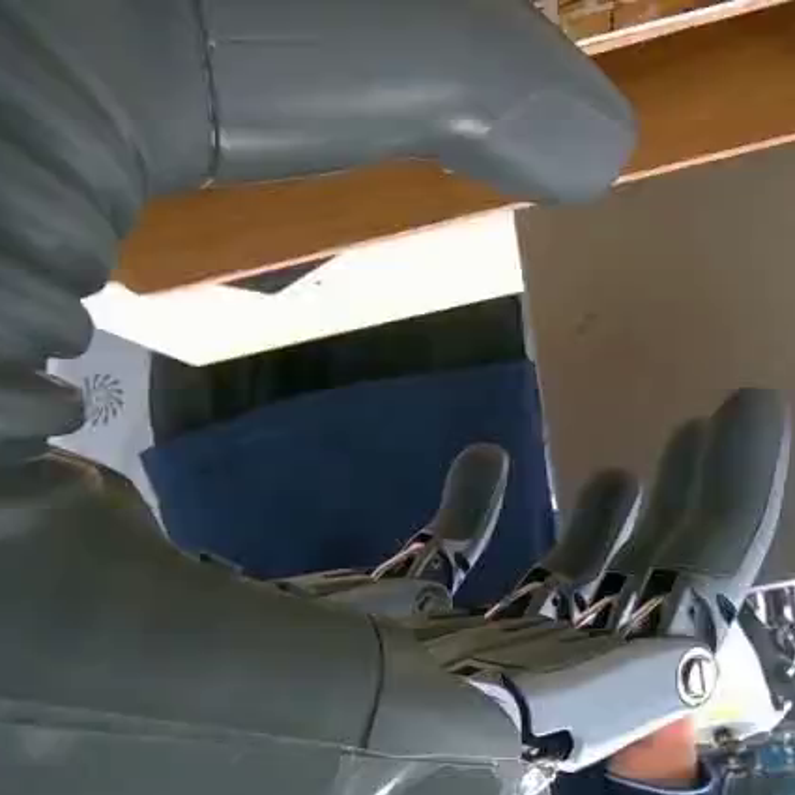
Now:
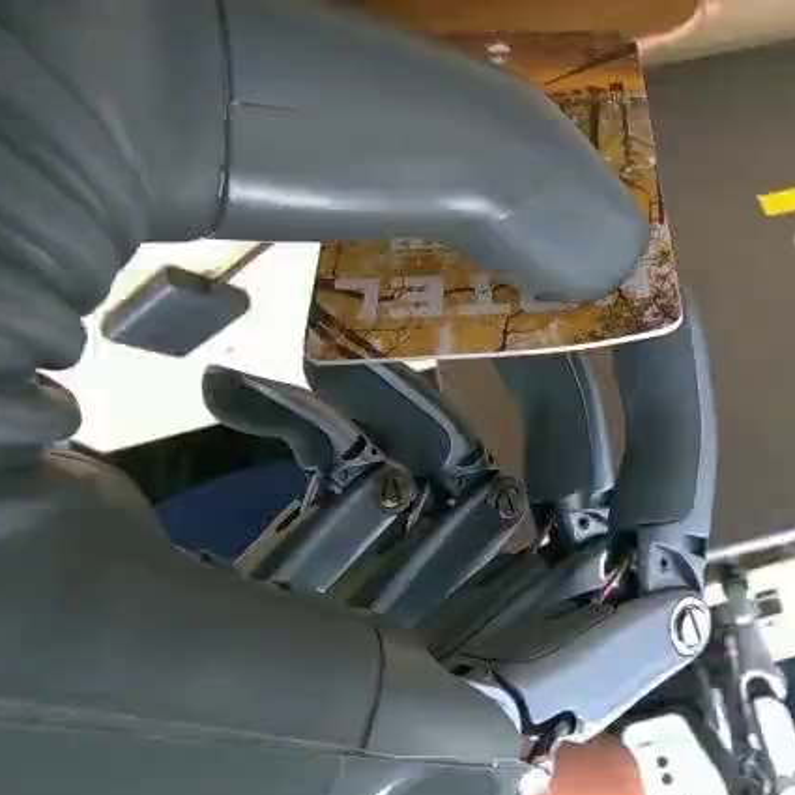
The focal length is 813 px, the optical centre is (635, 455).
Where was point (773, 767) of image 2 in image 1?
out of view
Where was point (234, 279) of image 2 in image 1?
hidden
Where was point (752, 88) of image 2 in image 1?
out of view
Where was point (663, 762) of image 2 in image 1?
hidden
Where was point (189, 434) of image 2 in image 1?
[273, 343]
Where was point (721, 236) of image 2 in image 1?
out of view
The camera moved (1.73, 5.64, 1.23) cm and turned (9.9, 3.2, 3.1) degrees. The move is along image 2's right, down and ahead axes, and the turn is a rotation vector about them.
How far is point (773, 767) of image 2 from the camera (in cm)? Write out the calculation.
In image 1: out of view, so can't triangulate
Depth by eye ≈ 196.9 cm
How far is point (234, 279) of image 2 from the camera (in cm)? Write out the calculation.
In image 1: hidden, so can't triangulate
Depth by eye ≈ 46.1 cm
